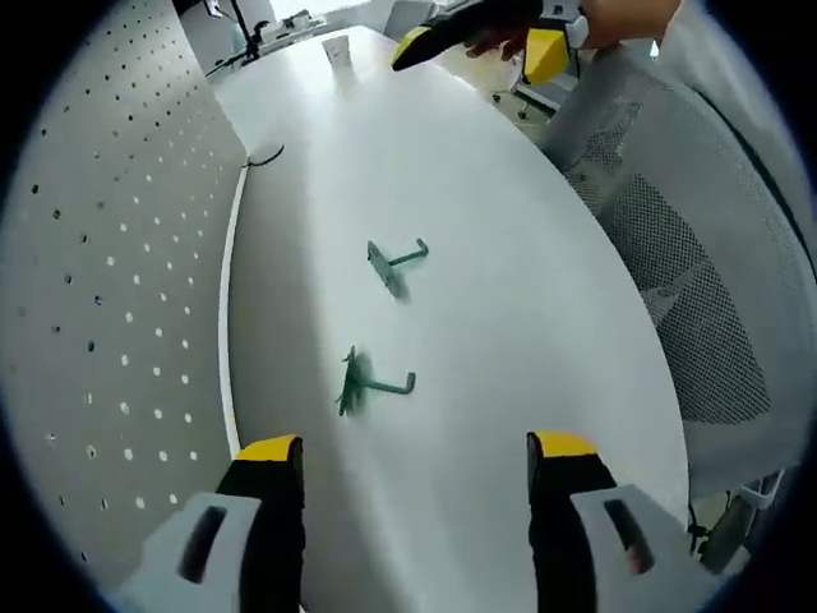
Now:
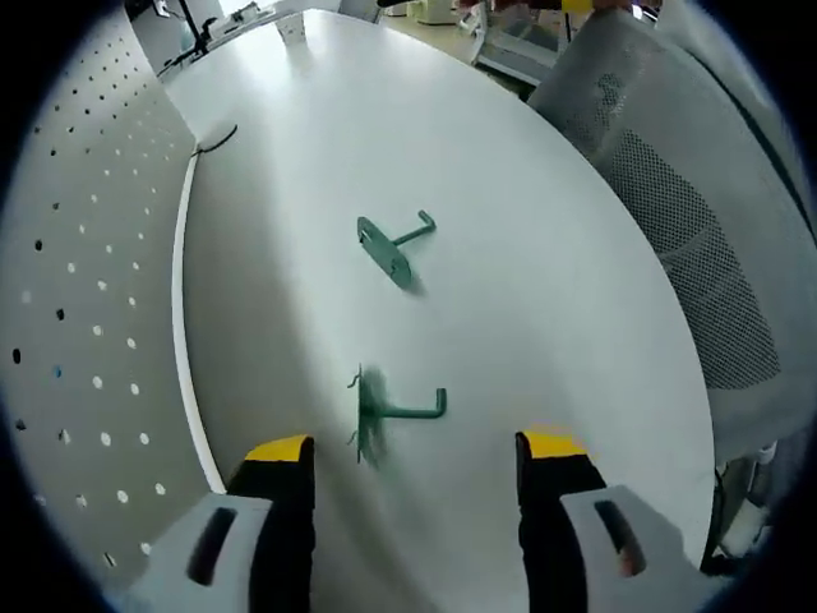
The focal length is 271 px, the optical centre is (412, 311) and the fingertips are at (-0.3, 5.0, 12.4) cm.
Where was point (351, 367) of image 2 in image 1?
[347, 347]
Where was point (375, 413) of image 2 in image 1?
[359, 383]
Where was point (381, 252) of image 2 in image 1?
[381, 268]
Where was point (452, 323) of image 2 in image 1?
[429, 326]
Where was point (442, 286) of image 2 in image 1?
[426, 298]
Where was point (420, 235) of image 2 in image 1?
[414, 258]
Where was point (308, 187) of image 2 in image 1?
[336, 209]
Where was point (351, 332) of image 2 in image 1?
[353, 324]
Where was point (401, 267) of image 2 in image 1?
[394, 281]
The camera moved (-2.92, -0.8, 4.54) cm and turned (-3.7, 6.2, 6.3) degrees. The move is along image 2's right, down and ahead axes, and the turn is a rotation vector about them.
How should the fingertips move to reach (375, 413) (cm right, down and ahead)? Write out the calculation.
Match in image 1: (359, 383)
Lens distortion: small
Without the rotation = (359, 383) rotated by (3.7, -6.2, -6.3) degrees = (336, 373)
Disparity in y = 373 - 413 = -40 px
Pixels from centre = 373 - 311 = 62 px
Depth = (focal length * move down - pixels from centre * move ahead) / disparity = (271 * (-0.8) - 62 * 4.54) / (-40) = (-216.8 - 281.48) / (-40) = -498.28 / (-40) = 12.5 cm
Right of the camera ≈ -1.8 cm
Down from the camera ≈ 5.0 cm
From the fingertips = (right, down, depth) - fingertips = (-1.8, 5.0, 12.5) - (-0.3, 5.0, 12.4) = (-1.5, 0.0, 0.1) cm
Between the fingers? yes
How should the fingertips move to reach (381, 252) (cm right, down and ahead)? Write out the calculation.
Match in image 1: (381, 268)
Lens distortion: small
Without the rotation = (381, 268) rotated by (3.7, -6.2, -6.3) degrees = (345, 254)
Disparity in x = 345 - 381 = -36 px
Pixels from centre = 345 - 412 = -67 px
Depth = (focal length * move right - pixels from centre * move ahead) / disparity = (271 * (-2.92) - (-67) * 4.54) / (-36) = (-791.32 - (-304.18)) / (-36) = -487.14 / (-36) = 13.5 cm
Right of the camera = (x - centre x) * depth / focal length = (381 - 412) * 13.5 / 271 = -1.5 cm
Down from the camera = (y - centre y) * depth / focal length = (252 - 311) * 13.5 / 271 = -2.9 cm
From the fingertips = (right, down, depth) - fingertips = (-1.5, -2.9, 13.5) - (-0.3, 5.0, 12.4) = (-1.2, -7.9, 1.1) cm
Between the fingers? no
